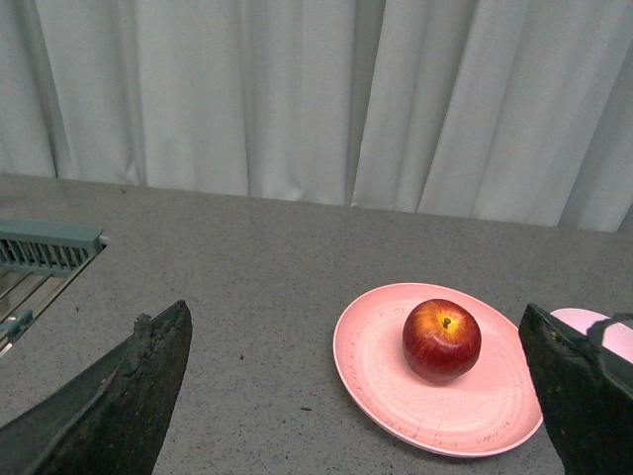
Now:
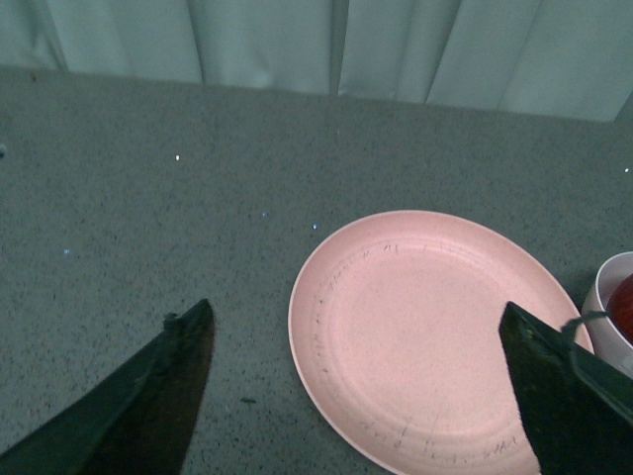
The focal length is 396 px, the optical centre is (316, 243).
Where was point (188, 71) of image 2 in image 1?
[238, 188]
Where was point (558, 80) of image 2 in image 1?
[511, 197]
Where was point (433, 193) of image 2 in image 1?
[427, 274]
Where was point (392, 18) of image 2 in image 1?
[390, 155]
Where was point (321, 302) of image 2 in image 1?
[353, 344]
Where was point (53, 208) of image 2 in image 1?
[149, 281]
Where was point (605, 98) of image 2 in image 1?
[547, 210]
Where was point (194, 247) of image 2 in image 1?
[256, 309]
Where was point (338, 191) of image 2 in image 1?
[357, 272]
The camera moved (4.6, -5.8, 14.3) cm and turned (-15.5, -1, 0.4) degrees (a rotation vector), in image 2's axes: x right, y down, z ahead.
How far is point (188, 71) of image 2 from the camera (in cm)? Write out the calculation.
Same point in image 1: (238, 188)
Lens distortion: small
Without the rotation = (238, 188) rotated by (15.5, 1, -0.4) degrees = (239, 73)
Disparity in x = 239 − 188 = 51 px
Pixels from centre = 239 − 316 = -77 px
Depth = (focal length × move right − pixels from centre × move ahead) ÷ disparity = (396 × 4.6 − (-77) × 14.3) ÷ 51 = (1821.6 − (-1101.1)) ÷ 51 = 2922.7 ÷ 51 = 57.3 cm
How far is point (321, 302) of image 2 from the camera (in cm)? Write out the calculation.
Same point in image 1: (353, 344)
Lens distortion: small
Without the rotation = (353, 344) rotated by (15.5, 1, -0.4) degrees = (359, 235)
Disparity in y = 235 − 302 = -67 px
Pixels from centre = 235 − 243 = -8 px
Depth = (focal length × move down − pixels from centre × move ahead) ÷ disparity = (396 × (-5.8) − (-8) × 14.3) ÷ (-67) = (-2296.8 − (-114.4)) ÷ (-67) = -2182.4 ÷ (-67) = 32.6 cm
